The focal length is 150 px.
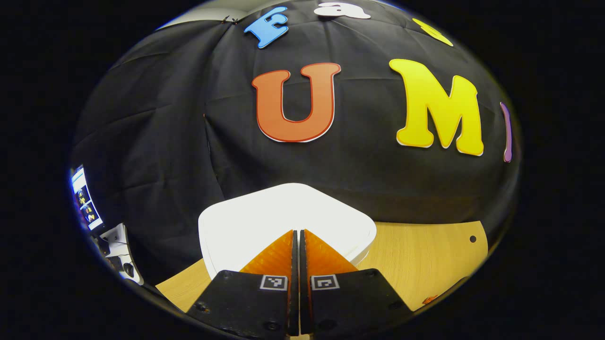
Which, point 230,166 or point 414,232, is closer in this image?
point 414,232

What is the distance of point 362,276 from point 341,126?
40.1cm

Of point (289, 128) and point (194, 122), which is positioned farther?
point (194, 122)

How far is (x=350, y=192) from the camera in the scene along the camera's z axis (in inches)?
17.61

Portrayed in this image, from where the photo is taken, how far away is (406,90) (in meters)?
0.27

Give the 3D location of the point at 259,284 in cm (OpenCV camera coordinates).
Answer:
(-2.1, 6.5, 5.5)

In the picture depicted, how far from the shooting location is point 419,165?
1.072ft

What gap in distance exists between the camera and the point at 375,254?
36.2 centimetres

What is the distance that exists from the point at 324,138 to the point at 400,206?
13.86 inches

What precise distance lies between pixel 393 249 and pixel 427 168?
0.985 ft

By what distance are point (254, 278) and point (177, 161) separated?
0.69 m

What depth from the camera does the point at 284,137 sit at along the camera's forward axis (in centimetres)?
46.1

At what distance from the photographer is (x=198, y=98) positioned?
484 mm

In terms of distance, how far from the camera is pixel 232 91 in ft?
1.54

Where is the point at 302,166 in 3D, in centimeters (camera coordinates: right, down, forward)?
(0.5, -2.8, 47.4)

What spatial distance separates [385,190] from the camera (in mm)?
401

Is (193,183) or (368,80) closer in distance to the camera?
(368,80)
